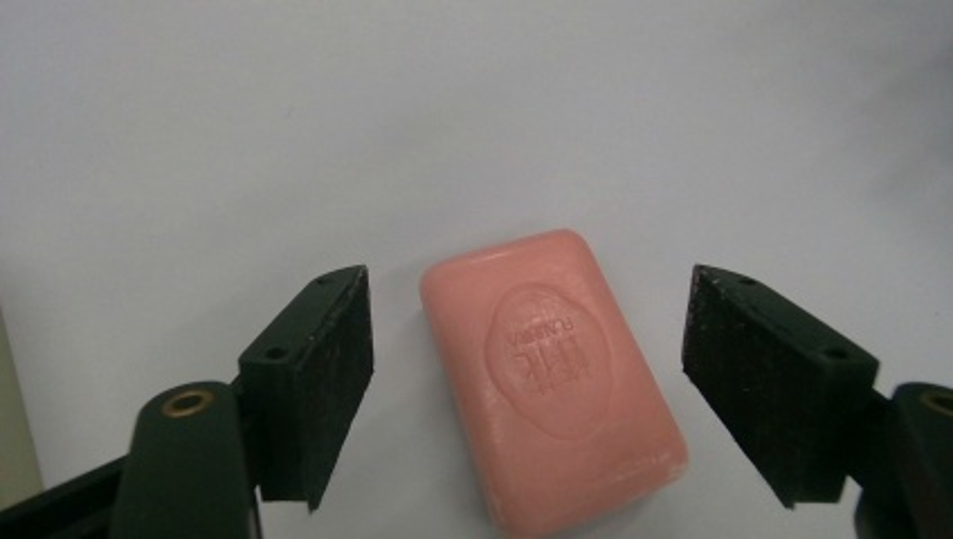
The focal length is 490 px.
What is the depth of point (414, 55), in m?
0.216
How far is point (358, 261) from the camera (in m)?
0.170
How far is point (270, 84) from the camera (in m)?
0.205
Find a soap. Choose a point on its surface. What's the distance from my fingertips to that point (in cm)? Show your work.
Where the fingertips would meet: at (518, 302), depth ≈ 11.4 cm
Soap: at (576, 443), depth ≈ 12.0 cm
Ahead = object depth − fingertip depth = 12.0 − 11.4 = 0.6 cm
Right of the fingertips ≈ 1.5 cm
Down from the fingertips ≈ 3.5 cm
Distance = √(ahead² + right² + down²) = √(0.6² + 1.5² + 3.5²) = 3.9 cm
